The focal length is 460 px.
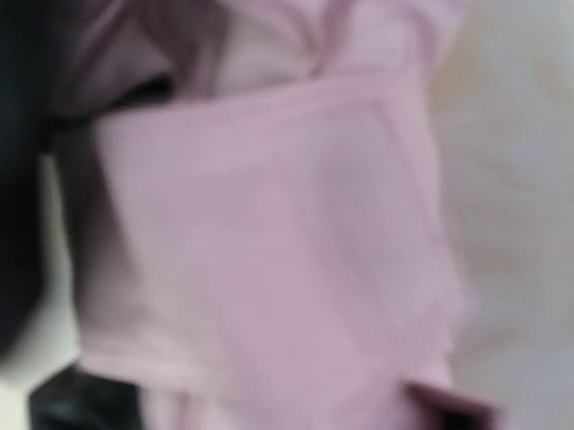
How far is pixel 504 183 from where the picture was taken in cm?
10.8

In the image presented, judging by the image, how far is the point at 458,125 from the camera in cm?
11.0

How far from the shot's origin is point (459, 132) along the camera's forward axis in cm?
11.0

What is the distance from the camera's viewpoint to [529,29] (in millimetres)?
112

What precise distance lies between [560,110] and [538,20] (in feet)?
0.089

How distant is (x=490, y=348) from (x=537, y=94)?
6.7 centimetres

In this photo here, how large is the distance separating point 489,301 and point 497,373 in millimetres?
18

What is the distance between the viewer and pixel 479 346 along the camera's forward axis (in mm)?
104

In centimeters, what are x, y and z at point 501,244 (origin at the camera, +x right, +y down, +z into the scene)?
(5.4, 0.7, 10.6)

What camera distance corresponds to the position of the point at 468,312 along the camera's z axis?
0.105m

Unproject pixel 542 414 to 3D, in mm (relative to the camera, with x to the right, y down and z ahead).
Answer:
(66, 50, 101)

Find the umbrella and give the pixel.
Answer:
[269, 250]

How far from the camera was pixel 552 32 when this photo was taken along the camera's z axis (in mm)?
112

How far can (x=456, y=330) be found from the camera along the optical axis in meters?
0.104
